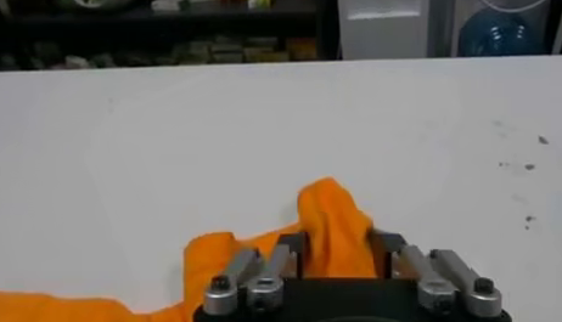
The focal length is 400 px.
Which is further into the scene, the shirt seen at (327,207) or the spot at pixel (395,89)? The spot at pixel (395,89).
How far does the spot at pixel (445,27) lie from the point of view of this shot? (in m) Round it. Approximately 1.58 m.
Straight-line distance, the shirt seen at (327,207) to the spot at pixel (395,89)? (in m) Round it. Approximately 0.14 m.
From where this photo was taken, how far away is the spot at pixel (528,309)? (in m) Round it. Approximately 0.18 m.
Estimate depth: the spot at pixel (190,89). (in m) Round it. Approximately 0.40 m.
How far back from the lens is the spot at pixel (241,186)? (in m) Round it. Approximately 0.28 m.
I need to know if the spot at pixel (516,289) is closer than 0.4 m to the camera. Yes.
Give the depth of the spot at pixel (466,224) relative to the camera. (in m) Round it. Approximately 0.22 m.
